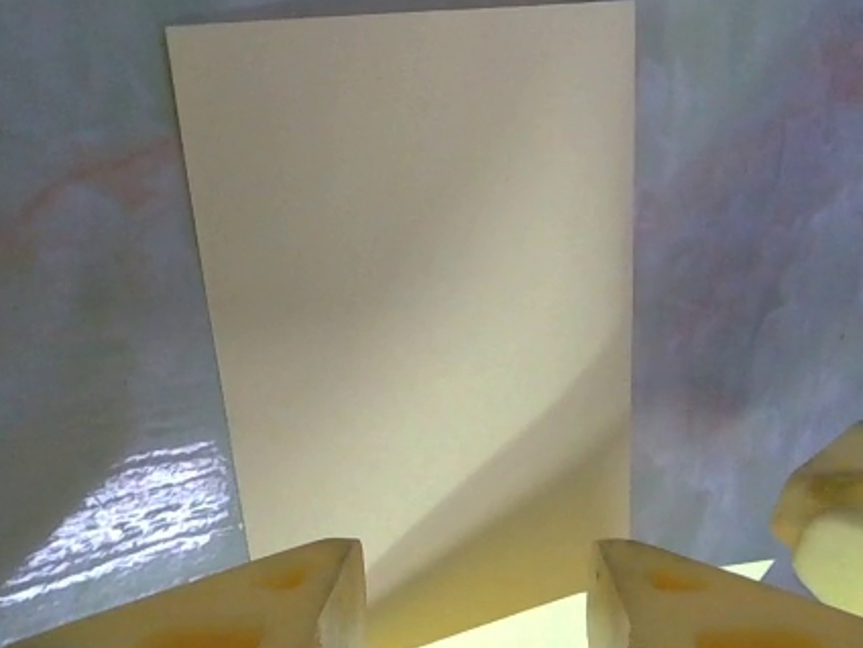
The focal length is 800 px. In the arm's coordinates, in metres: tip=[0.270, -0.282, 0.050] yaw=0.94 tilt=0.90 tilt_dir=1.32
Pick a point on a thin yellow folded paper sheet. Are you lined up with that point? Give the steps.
Thin yellow folded paper sheet: pixel (426, 280)
Spot straight below the gripper: (286, 441)
Error right in the image ≈ 0.028 m
Error up in the image ≈ 0.021 m
Image right, in the arm's axes = (cos(yaw), sin(yaw)) = (cos(0.94), sin(0.94)) = (0.590, 0.808)
Image up, in the arm's axes = (-sin(yaw), cos(yaw)) = (-0.808, 0.590)
Move = error right × image right + error up × image up = 0.028 × (0.590, 0.808) + 0.021 × (-0.808, 0.590) = (0.000, 0.035) m
New position = tip + move = (0.270, -0.282) + (0.000, 0.035) = (0.270, -0.247) m
Distance to move = √(0.000² + 0.035²) = 0.035 m
Lined up (within 0.02 m)? 0.035 ≥ 0.02, so no
